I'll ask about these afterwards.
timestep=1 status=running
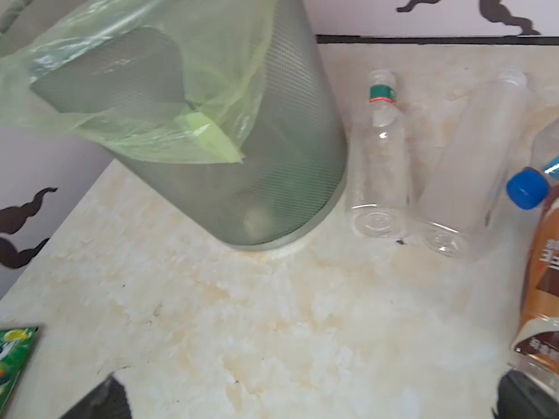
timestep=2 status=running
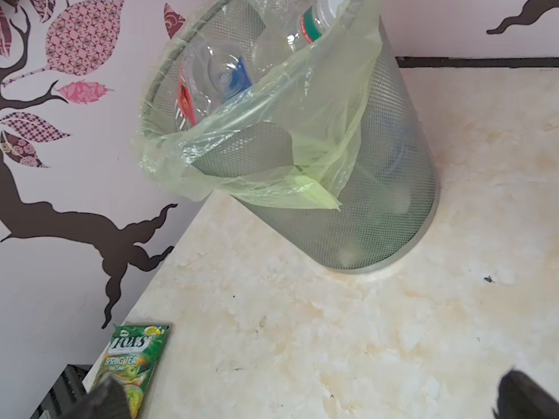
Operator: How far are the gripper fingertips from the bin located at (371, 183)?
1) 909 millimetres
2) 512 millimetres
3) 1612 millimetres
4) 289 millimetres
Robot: 4) 289 millimetres
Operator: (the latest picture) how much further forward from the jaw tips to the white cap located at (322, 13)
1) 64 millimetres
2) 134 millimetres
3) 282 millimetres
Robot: 3) 282 millimetres
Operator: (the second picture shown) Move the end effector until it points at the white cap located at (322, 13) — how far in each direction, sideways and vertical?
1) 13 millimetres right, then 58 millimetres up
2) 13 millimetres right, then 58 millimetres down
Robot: 1) 13 millimetres right, then 58 millimetres up
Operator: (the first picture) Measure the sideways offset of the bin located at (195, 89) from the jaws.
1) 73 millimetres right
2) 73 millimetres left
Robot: 2) 73 millimetres left
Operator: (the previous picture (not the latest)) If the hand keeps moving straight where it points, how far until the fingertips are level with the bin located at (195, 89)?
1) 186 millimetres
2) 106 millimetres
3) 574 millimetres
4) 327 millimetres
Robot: 1) 186 millimetres
